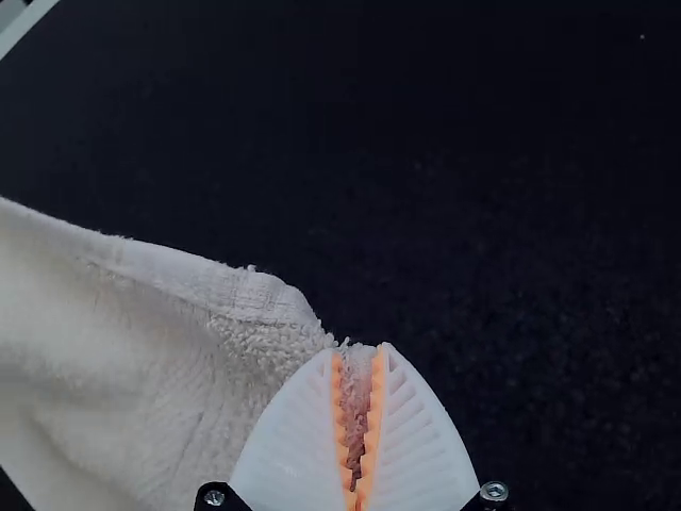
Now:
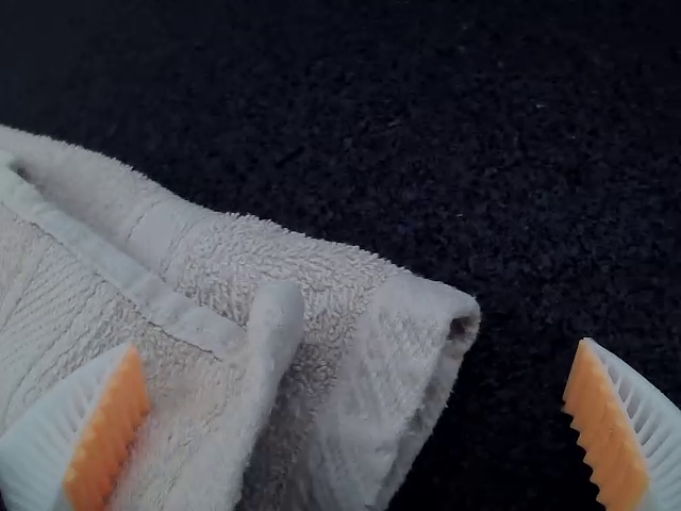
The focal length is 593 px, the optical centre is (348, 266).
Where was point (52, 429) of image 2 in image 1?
out of view
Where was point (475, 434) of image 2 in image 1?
out of view
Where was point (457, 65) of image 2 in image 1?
[461, 349]
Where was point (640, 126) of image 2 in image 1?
[584, 395]
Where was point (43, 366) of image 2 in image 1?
out of view
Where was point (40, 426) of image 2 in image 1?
out of view
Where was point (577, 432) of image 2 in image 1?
on the gripper
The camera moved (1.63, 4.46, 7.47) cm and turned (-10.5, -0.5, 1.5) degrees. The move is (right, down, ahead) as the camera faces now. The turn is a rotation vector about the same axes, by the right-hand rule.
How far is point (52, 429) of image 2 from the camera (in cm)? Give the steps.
Same point in image 1: out of view, so can't triangulate
Estimated depth ≈ 8.9 cm
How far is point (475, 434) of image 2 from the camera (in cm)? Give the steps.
Same point in image 1: out of view, so can't triangulate
Estimated depth ≈ 11.5 cm
